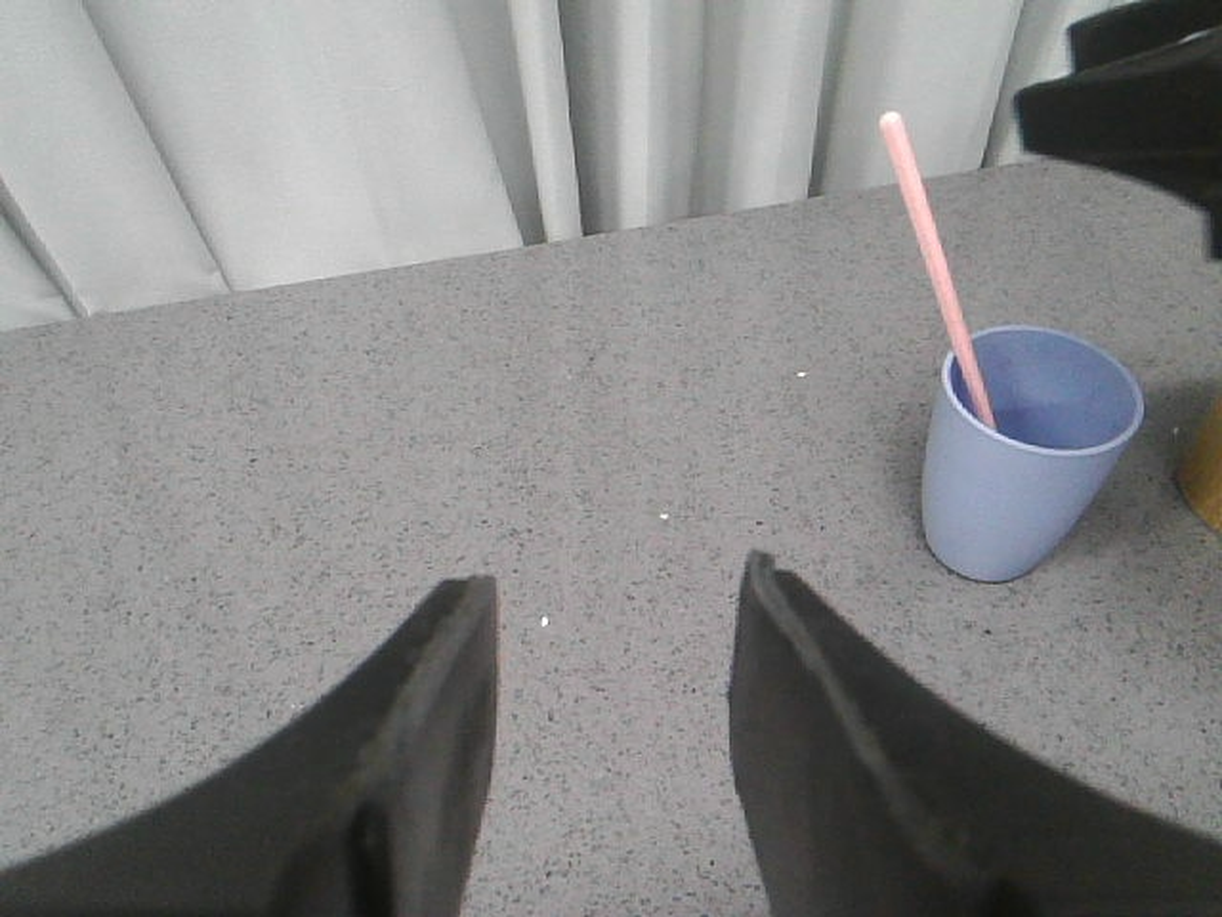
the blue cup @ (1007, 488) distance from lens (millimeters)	383
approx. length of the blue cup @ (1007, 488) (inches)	4.6
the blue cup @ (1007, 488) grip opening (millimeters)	75
